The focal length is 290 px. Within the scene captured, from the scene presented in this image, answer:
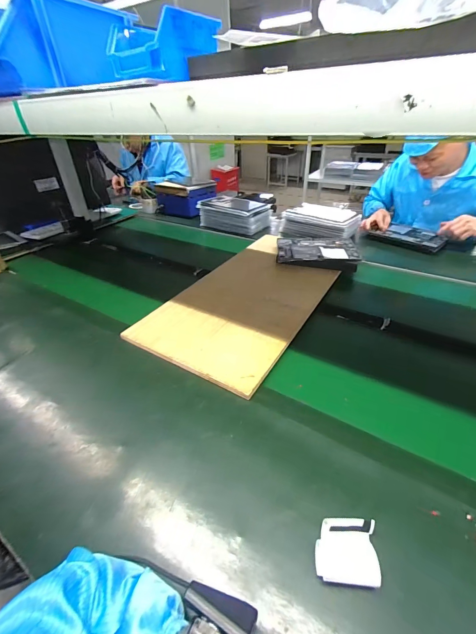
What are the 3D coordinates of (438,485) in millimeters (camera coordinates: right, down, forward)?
(281, 237, 405)

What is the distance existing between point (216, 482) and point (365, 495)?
0.21 metres

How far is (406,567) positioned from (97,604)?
33.8cm

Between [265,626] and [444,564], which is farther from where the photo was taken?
[444,564]

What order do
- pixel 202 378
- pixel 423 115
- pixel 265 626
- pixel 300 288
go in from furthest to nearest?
pixel 300 288 > pixel 202 378 > pixel 265 626 > pixel 423 115

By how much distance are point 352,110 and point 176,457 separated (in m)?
0.50

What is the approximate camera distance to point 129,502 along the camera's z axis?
41.8 cm

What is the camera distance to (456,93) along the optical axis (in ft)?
0.72

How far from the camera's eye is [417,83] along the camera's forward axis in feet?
0.75

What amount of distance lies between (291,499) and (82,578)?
263mm

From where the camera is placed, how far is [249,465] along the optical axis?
17.81 inches

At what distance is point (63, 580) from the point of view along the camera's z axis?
0.27 meters

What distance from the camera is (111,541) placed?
1.274ft

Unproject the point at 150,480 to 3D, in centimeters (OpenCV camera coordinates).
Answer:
(-13.2, 24.6, 43.4)

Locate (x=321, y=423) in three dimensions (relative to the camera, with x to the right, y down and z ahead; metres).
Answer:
(0.142, 0.182, 0.491)

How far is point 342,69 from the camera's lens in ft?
0.85

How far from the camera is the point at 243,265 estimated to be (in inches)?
34.68

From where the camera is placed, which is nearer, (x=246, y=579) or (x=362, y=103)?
(x=362, y=103)

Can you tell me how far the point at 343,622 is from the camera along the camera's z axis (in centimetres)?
31.2

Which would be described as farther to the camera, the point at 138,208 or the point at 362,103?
the point at 138,208

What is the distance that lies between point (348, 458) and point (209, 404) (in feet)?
0.81

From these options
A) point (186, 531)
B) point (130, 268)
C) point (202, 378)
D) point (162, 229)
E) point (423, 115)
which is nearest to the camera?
point (423, 115)

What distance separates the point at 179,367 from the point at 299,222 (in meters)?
0.81
